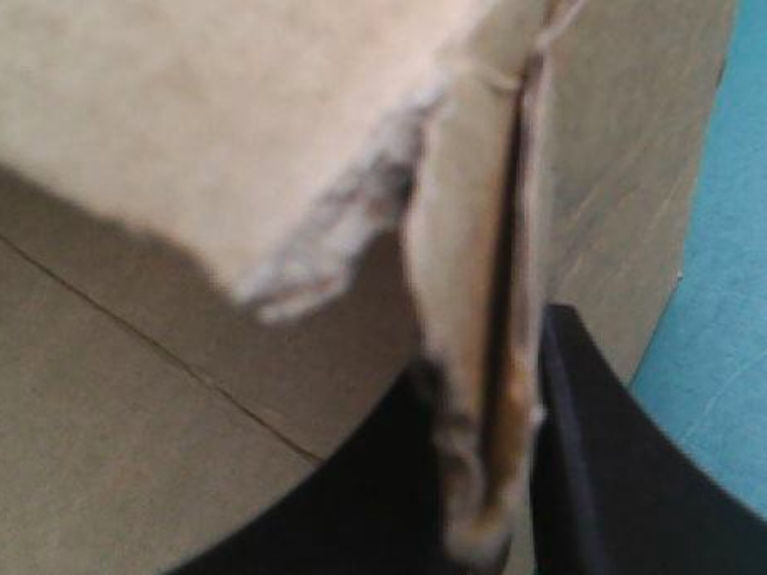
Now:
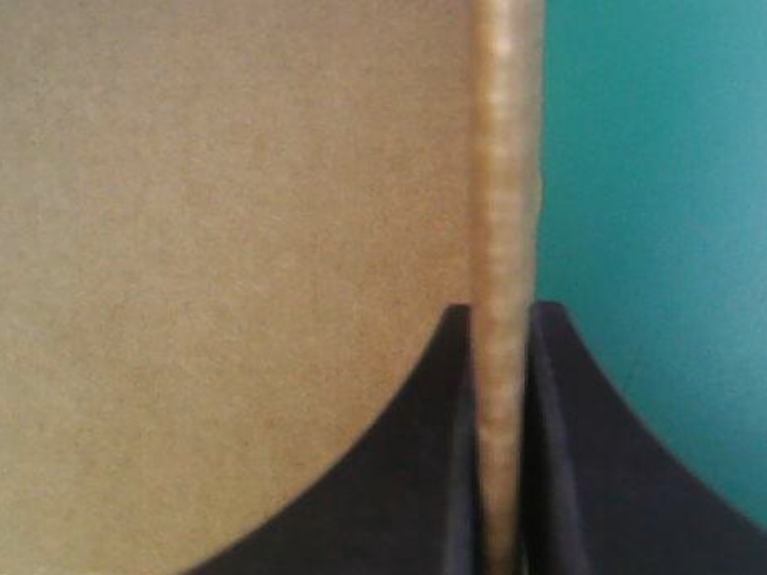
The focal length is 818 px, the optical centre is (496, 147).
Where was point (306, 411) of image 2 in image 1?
out of view
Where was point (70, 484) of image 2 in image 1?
out of view
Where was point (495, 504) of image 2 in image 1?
moved
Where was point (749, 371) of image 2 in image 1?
out of view
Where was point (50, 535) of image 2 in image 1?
out of view
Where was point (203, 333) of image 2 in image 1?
out of view
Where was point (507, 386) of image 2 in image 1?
moved
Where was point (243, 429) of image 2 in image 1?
out of view
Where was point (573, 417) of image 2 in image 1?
on the gripper
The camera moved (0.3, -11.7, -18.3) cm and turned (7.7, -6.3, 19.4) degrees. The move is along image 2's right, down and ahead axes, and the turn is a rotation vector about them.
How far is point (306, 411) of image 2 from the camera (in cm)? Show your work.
In image 1: out of view, so can't triangulate
Estimated depth ≈ 18.5 cm
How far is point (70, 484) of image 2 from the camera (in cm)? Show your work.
In image 1: out of view, so can't triangulate
Estimated depth ≈ 19.5 cm
